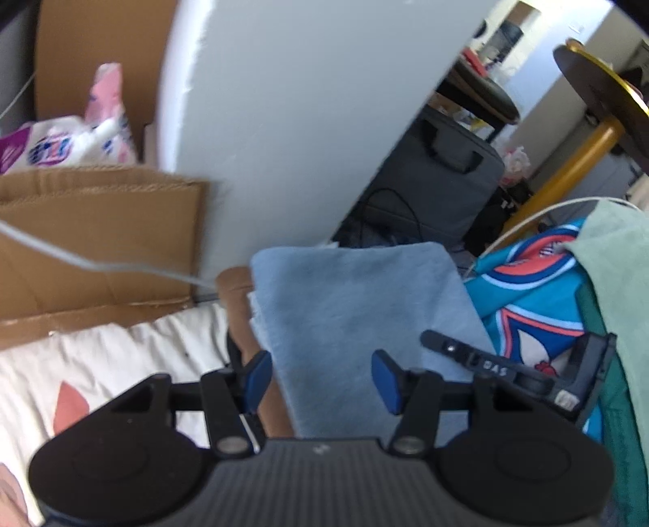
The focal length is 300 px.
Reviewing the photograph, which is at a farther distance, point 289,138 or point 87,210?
point 289,138

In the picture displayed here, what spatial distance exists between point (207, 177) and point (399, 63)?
8.30 inches

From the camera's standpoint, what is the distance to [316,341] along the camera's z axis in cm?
24.5

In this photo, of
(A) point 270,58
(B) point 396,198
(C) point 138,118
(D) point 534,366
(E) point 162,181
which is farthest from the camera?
(B) point 396,198

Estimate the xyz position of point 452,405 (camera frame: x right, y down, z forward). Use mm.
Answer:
(43, 39, 88)

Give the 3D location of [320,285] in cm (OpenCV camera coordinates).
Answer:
(-0.1, -0.3, 25.6)

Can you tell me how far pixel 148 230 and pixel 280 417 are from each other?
8.30 inches

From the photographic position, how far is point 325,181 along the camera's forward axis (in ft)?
1.08

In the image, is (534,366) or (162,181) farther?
(534,366)

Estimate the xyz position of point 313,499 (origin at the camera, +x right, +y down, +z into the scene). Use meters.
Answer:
(-0.001, 0.039, 0.046)

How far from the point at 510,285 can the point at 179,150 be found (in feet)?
1.25

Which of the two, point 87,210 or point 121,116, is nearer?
point 87,210

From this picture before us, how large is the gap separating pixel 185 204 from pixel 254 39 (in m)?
0.15

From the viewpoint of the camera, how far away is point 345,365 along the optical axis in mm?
249

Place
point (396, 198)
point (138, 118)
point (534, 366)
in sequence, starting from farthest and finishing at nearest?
1. point (396, 198)
2. point (138, 118)
3. point (534, 366)

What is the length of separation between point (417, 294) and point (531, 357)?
0.18m

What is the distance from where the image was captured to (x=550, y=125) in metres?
1.40

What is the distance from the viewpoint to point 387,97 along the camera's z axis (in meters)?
0.25

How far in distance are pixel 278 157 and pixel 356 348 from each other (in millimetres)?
195

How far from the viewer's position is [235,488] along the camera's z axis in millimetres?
47

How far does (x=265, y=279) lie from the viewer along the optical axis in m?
0.23

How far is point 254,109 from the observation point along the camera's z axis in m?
0.22

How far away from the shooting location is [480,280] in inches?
13.89
